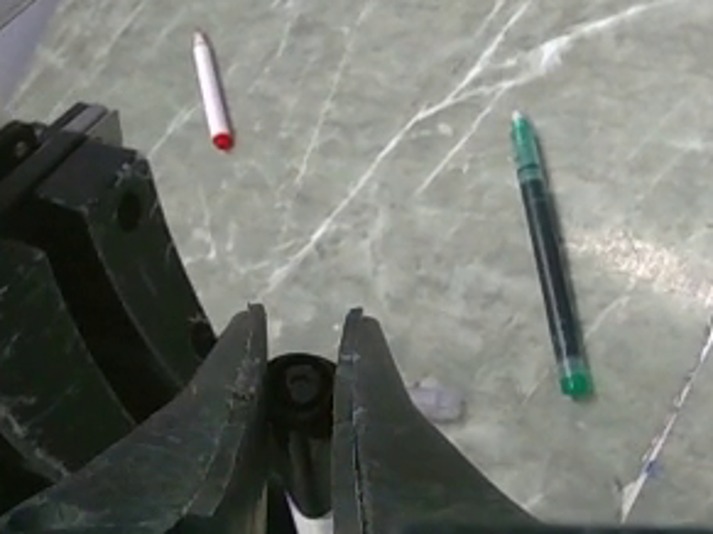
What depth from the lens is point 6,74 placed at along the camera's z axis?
2.180 ft

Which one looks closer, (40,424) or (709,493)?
(40,424)

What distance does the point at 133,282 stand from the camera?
17.5 cm

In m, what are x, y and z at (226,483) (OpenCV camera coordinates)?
(-0.011, 0.019, 0.085)

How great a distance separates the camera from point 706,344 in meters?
0.329

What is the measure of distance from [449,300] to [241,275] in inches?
4.73

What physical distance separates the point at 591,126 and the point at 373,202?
0.342ft

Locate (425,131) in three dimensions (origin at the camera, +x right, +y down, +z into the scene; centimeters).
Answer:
(3.0, -6.1, 42.8)

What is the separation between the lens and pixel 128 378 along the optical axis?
180 mm

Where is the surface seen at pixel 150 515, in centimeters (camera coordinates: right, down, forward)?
(-1.6, 1.9, 7.6)

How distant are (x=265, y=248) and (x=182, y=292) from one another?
278 mm

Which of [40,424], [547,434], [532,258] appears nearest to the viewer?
[40,424]

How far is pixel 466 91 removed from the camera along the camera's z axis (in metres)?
0.421

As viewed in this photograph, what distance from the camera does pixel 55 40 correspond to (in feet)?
2.104

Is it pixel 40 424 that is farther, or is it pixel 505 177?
pixel 505 177

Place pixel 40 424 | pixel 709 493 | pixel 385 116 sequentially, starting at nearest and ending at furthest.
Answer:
pixel 40 424 → pixel 709 493 → pixel 385 116

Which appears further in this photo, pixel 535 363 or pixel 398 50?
pixel 398 50

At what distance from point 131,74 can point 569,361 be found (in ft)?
1.131

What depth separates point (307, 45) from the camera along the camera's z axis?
49.0 centimetres

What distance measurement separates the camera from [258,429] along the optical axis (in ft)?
0.319

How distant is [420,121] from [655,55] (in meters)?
0.107

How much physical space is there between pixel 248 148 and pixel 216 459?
41.4 centimetres

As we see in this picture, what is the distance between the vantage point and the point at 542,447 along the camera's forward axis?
35.2 cm
